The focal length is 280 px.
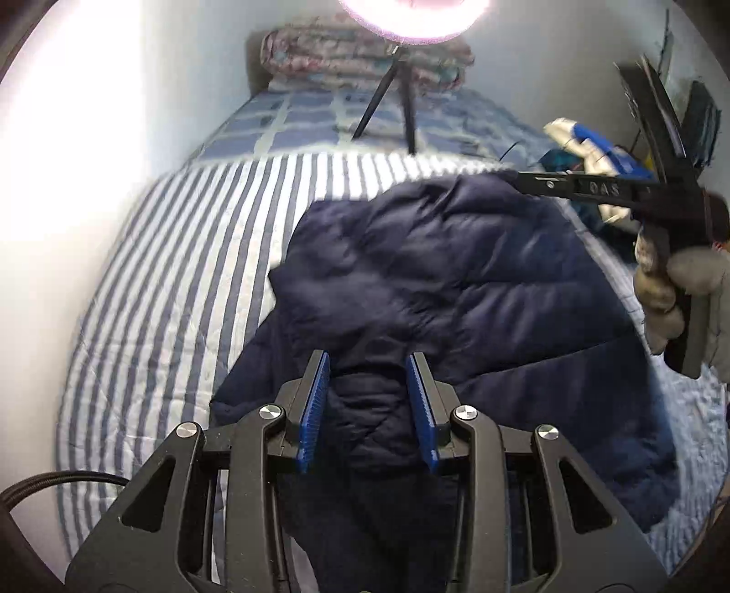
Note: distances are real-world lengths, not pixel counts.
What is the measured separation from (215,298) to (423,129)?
22.73 inches

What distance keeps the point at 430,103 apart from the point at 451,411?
0.970 metres

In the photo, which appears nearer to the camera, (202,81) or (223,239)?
(223,239)

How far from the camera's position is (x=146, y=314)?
0.645 feet

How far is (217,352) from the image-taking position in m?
0.191

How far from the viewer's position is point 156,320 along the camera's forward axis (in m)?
0.197

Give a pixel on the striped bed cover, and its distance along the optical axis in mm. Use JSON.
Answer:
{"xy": [183, 273], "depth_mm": 237}

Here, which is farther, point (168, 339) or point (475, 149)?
point (475, 149)

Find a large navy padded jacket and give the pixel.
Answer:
(456, 292)

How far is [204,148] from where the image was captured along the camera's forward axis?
446 millimetres

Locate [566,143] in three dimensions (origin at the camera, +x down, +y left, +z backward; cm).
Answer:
(-26.9, -36.9, -37.2)

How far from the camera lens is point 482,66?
3.409ft

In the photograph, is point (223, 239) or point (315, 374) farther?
point (223, 239)

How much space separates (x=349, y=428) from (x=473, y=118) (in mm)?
904

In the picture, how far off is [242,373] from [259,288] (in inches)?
3.50

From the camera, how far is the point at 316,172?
1.225ft

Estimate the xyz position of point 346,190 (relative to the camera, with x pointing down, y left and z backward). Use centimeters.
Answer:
(-12.6, 2.9, -34.7)

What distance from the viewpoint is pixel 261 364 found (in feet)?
0.557

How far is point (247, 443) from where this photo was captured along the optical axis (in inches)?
2.41
